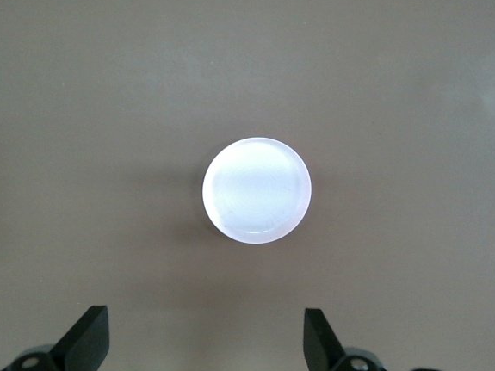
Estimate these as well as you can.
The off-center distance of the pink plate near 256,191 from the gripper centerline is 6 cm to the right.
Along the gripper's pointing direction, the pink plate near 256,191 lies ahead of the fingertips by 42 cm.
